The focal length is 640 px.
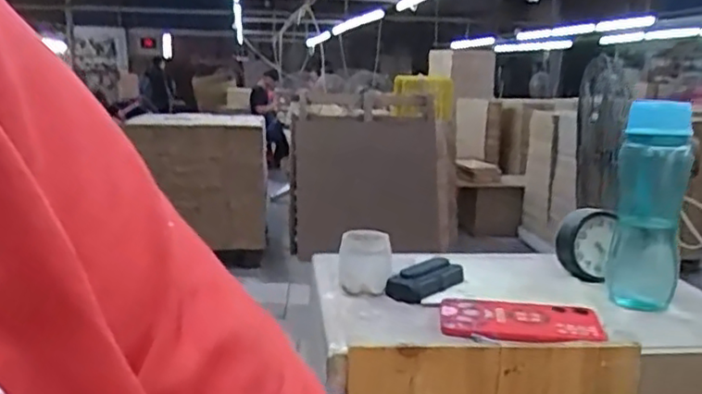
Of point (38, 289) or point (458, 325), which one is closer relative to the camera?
point (38, 289)

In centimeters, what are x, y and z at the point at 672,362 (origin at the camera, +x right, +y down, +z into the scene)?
(32.4, 16.7, 65.0)

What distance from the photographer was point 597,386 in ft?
2.03

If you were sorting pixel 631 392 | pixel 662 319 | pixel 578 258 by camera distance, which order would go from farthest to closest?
pixel 578 258, pixel 662 319, pixel 631 392

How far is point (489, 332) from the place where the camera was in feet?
2.16

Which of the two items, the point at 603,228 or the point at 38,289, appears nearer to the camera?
the point at 38,289

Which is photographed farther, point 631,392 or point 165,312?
point 631,392

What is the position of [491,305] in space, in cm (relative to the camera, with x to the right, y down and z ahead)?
(15.4, 12.0, 70.8)

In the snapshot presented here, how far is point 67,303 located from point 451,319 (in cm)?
55.8

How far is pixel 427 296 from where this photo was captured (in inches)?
29.77

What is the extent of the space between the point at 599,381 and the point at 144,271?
1.794ft

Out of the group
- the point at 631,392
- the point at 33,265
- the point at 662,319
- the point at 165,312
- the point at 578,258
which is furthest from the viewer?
the point at 578,258

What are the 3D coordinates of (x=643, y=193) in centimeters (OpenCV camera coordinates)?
(36.4, -0.4, 80.4)

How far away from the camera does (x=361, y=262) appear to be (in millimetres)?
910

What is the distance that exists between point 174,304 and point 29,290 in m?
0.05

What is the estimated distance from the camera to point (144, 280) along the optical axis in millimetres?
188

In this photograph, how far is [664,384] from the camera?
0.66m

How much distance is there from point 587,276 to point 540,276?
0.06 metres

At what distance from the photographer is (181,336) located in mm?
191

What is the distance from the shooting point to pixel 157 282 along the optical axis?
0.19 m

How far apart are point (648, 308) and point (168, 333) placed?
70.6 centimetres

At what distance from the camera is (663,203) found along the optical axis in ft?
2.56

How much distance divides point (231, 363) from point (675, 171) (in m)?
0.69
